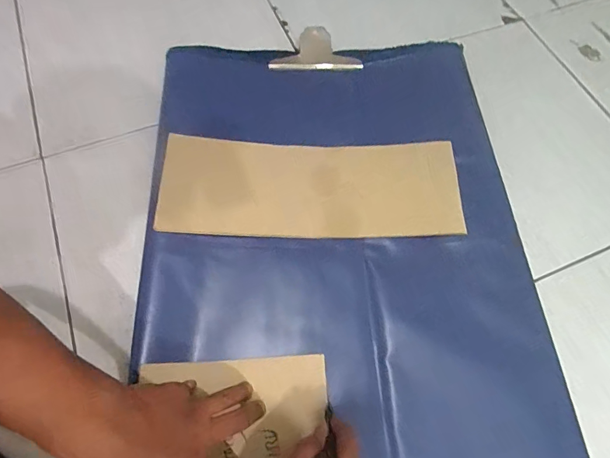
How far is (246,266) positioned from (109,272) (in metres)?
0.160

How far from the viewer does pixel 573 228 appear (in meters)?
0.789

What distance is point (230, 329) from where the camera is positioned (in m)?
0.444

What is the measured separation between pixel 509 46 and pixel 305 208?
0.500 m

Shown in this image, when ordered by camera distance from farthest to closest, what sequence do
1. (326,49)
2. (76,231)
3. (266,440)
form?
(326,49)
(76,231)
(266,440)

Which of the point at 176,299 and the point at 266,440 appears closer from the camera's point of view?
the point at 266,440

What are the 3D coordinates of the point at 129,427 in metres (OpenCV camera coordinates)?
(-0.132, 0.149, 0.289)

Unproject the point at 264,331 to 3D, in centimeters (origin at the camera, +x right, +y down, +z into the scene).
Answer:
(-4.7, 11.8, 44.5)

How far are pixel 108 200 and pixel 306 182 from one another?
260 millimetres

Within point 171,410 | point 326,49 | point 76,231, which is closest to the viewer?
point 171,410

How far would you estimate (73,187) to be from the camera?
1.697 feet

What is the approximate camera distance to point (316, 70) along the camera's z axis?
0.593 meters

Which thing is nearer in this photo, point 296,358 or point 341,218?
point 296,358

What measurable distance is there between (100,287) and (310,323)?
0.822 feet

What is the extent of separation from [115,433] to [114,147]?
1.232ft

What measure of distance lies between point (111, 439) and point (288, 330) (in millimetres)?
207

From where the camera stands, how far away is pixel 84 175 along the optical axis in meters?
0.523

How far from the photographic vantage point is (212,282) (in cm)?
46.1

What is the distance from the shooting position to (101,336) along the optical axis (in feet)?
1.454

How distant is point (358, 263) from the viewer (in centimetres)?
46.5

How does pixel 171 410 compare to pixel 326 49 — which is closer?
pixel 171 410

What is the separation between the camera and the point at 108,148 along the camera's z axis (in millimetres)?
528

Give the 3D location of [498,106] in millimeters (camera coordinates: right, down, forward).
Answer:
(365, -231, 730)
